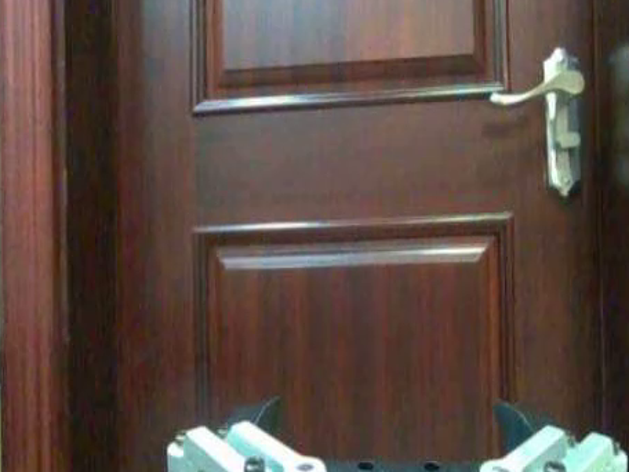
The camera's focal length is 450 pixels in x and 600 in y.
- Could you estimate how far the surface at (202, 185) is from the camera?
- 670 mm
- Depth reading at the surface at (77, 131)?
- 622 mm
- Depth estimate for the surface at (72, 187), please.
- 607 mm
- What's the depth to the surface at (88, 377)?
- 619 mm
- Give an estimate of the distance between the surface at (77, 131) and the surface at (72, 187).
- 57 mm
- Tell me which of the surface at (483, 331) and the surface at (228, 4) sits nearer to the lens.
- the surface at (483, 331)
